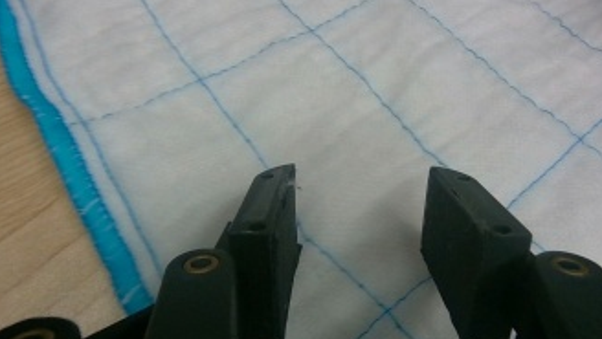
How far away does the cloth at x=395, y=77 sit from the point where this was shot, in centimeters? 14.3cm.
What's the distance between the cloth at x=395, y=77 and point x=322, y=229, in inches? 2.6in.
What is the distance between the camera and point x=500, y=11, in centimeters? 16.6cm.
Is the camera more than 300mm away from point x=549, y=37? No.
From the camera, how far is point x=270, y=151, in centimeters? 12.4cm.
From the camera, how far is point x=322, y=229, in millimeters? 112mm.
